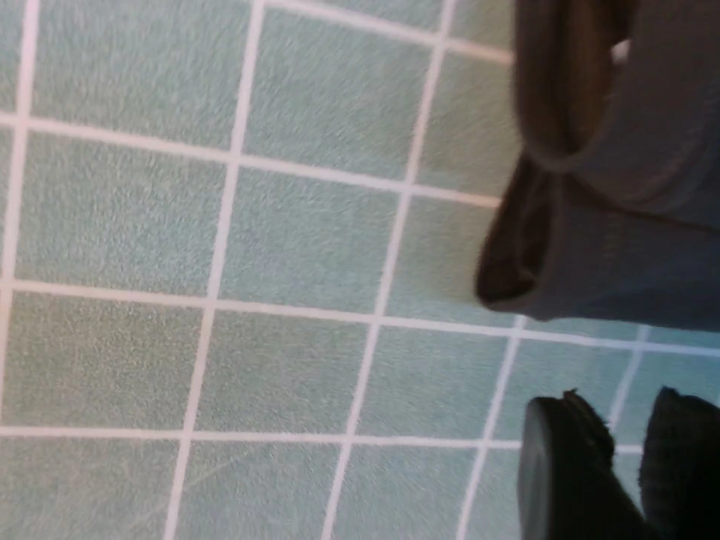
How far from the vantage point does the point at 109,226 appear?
0.172 metres

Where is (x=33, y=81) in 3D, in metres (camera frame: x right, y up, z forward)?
(-0.076, 0.044, 0.159)

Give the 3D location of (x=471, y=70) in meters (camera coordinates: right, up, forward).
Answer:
(0.032, 0.057, 0.194)

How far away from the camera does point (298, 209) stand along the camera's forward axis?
0.186 metres

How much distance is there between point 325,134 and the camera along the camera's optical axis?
0.184m

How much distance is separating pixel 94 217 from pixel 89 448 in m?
0.063

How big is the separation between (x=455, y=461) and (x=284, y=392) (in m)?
0.066

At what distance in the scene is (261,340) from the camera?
192 millimetres

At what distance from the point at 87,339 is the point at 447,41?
0.126 meters

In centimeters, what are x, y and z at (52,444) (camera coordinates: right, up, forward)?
(-8.1, -4.6, 18.0)

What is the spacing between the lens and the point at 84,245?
17.1 centimetres

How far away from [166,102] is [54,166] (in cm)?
3.1

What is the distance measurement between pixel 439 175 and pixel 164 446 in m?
0.110

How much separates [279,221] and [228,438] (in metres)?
0.065

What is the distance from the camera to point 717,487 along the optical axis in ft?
0.313

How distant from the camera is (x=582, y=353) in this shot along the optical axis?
0.231 metres

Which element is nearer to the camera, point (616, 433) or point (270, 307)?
point (270, 307)

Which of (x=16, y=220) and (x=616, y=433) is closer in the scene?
(x=16, y=220)

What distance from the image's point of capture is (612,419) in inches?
9.59

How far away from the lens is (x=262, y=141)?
17.9 centimetres

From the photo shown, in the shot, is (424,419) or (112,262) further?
(424,419)
